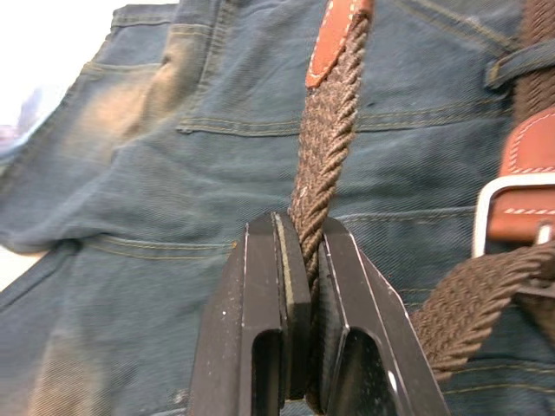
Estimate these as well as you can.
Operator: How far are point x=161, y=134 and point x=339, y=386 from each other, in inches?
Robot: 8.9 inches
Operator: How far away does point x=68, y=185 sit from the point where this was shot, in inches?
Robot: 11.8 inches
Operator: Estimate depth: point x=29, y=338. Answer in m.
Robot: 0.238 metres
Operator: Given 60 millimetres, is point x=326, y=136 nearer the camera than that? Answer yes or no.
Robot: no
